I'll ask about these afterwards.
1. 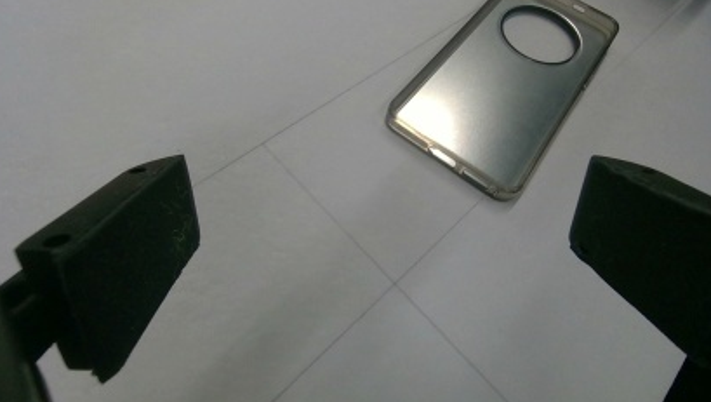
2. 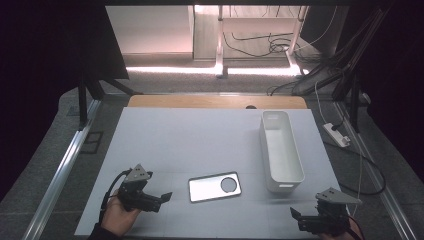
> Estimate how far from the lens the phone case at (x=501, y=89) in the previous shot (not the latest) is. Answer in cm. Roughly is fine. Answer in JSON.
{"answer_cm": 22}
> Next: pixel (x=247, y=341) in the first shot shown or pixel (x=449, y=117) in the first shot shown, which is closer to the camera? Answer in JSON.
{"answer": "pixel (x=247, y=341) in the first shot shown"}
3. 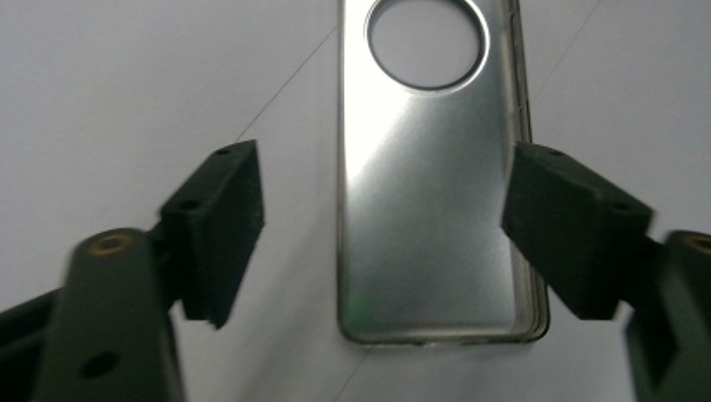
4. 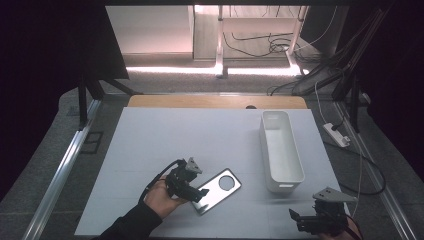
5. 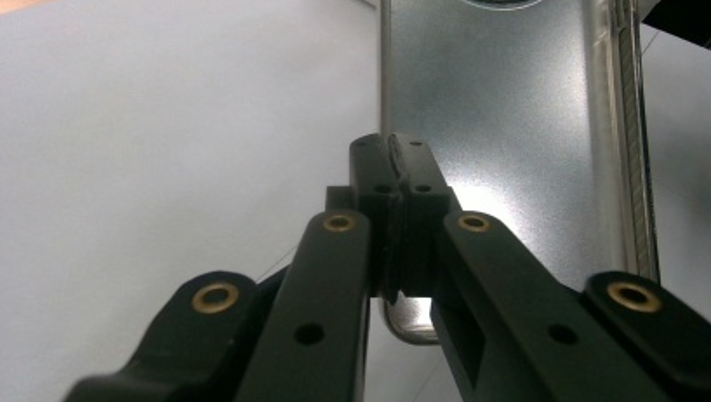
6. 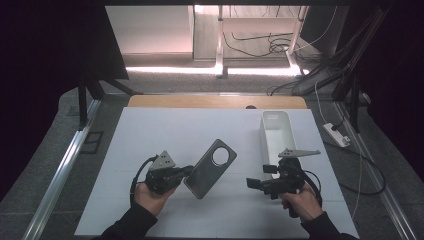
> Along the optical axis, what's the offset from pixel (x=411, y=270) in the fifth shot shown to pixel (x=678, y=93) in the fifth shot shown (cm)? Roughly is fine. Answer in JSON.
{"answer_cm": 26}
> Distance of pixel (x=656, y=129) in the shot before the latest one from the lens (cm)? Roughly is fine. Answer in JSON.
{"answer_cm": 31}
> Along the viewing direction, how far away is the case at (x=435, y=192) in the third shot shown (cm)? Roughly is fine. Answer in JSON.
{"answer_cm": 16}
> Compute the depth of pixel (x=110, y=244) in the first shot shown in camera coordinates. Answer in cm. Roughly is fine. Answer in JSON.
{"answer_cm": 6}
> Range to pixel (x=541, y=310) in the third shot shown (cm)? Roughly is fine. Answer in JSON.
{"answer_cm": 15}
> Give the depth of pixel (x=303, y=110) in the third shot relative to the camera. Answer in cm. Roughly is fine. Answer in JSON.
{"answer_cm": 16}
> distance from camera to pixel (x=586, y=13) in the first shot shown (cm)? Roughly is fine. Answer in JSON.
{"answer_cm": 26}
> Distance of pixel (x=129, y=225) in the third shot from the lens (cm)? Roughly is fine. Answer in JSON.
{"answer_cm": 15}
